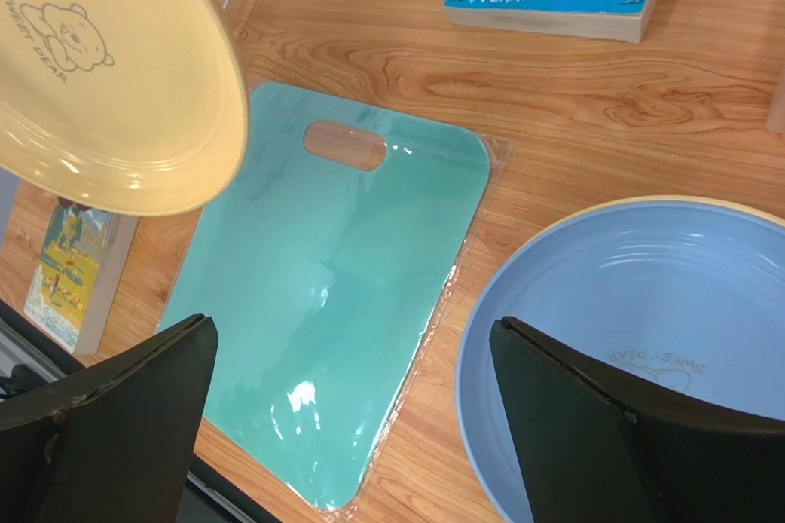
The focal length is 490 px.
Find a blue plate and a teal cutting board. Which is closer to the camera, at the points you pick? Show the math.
Blue plate: at (684, 287), depth ≈ 25.8 cm
Teal cutting board: at (325, 246), depth ≈ 39.2 cm
Depths: 25.8 < 39.2
Answer: blue plate
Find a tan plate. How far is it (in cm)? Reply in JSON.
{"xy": [108, 111], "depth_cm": 25.4}
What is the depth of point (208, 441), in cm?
43.0
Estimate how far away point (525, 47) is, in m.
0.329
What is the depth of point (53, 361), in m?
0.579
